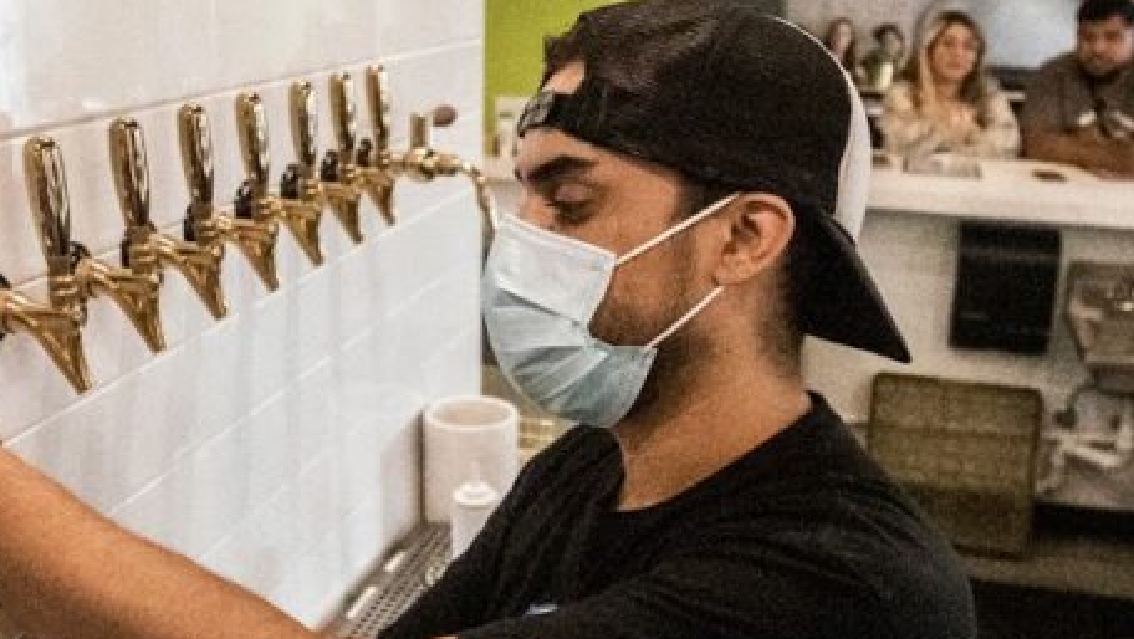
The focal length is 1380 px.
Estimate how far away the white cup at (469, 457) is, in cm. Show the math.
Edge pixels: (446, 399), (446, 520)
Actual span ~ 18.9 cm
Span in pixels = 520 - 399 = 121 px
Depth = focal length * actual span / span in pixels = 1380 * 18.9 / 121 = 215.6 cm
